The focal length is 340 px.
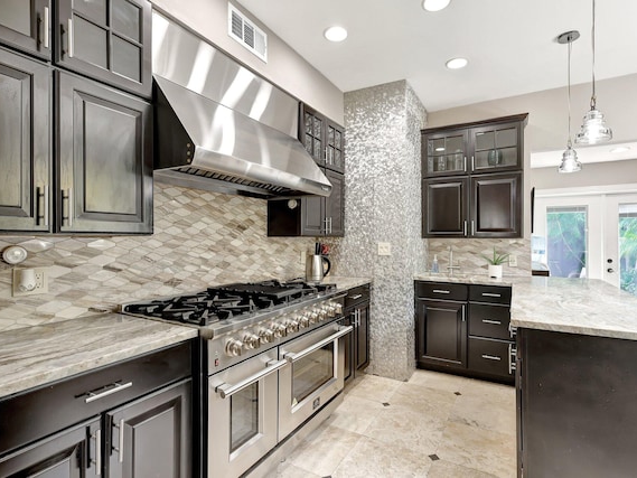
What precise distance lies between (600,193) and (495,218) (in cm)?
256

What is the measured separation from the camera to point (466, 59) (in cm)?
286

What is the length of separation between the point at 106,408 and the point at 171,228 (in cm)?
114

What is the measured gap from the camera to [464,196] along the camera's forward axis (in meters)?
3.55

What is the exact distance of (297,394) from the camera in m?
2.13

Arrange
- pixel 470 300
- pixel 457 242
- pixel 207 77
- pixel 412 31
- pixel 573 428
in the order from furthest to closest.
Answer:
pixel 457 242, pixel 470 300, pixel 412 31, pixel 207 77, pixel 573 428

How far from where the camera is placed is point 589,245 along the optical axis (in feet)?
15.7

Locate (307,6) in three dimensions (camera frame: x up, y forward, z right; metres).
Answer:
(1.56, 2.27, -0.07)

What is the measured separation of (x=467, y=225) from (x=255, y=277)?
227 centimetres

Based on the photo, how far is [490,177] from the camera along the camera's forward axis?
3.43 metres

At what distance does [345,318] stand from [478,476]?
1.35 metres

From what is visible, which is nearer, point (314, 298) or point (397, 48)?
point (314, 298)

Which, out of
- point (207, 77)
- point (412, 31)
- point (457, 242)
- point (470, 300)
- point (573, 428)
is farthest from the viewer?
point (457, 242)

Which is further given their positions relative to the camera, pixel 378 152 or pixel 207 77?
pixel 378 152

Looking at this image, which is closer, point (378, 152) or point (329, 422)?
point (329, 422)

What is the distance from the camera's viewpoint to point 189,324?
1581 mm

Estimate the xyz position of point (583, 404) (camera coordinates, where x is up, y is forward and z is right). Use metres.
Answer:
(-0.74, 1.46, 1.18)

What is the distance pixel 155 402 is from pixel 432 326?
8.98ft

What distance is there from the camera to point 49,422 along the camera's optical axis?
3.54ft

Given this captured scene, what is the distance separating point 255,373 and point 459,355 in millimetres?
2316

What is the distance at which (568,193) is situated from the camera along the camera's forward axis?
191 inches

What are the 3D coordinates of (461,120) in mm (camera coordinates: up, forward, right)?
(1359, 3800, 1646)

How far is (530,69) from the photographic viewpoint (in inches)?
118
